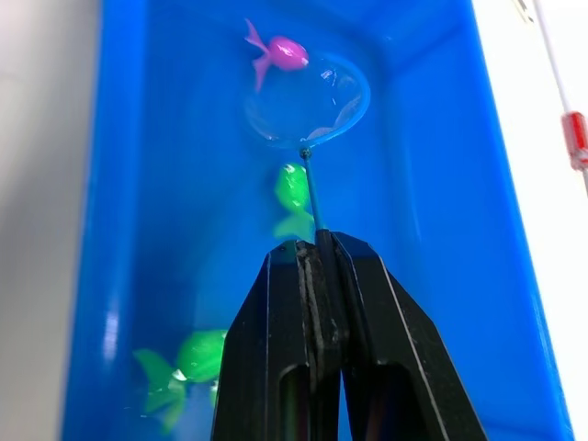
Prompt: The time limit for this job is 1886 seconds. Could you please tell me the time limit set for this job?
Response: 1886 seconds

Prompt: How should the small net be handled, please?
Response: Hold it firmly by its handle

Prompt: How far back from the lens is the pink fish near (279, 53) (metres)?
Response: 0.179

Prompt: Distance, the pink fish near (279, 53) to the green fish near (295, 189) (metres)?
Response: 0.071

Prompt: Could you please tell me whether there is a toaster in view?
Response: No, there is no toaster in view.

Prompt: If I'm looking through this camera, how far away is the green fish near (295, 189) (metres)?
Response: 0.165

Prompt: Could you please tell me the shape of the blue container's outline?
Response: Roughly rectangular

